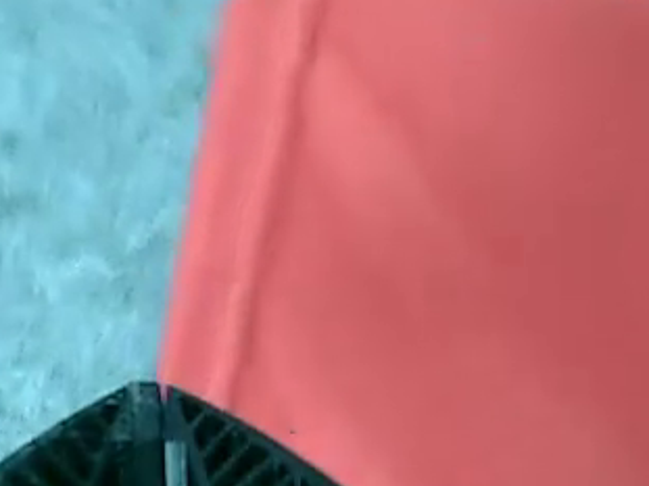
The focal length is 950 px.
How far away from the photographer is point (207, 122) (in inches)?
7.90

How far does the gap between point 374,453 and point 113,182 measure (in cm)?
8.1

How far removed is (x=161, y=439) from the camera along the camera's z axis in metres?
0.114

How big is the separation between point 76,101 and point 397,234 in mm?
75

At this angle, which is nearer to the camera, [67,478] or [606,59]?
[67,478]

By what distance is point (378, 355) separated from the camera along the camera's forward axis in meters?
0.209

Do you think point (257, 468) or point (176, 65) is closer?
point (257, 468)

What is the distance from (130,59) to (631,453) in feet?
0.456

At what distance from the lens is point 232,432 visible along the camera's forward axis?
113 millimetres

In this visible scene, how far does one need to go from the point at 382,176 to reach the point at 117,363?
7.0 cm

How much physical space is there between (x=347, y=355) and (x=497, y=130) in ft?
0.194

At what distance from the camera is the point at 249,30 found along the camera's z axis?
0.202m

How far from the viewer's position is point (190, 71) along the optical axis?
7.89 inches

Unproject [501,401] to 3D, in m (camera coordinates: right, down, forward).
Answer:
(0.038, 0.035, 0.214)

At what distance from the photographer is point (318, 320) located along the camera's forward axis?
20.7cm

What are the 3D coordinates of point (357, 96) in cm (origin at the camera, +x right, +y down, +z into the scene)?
(0.7, -3.2, 20.8)

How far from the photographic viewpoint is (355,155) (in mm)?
208

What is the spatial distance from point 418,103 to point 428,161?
0.042 ft

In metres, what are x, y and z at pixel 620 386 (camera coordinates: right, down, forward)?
(0.064, 0.032, 0.219)

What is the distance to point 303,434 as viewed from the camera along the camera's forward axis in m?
0.206
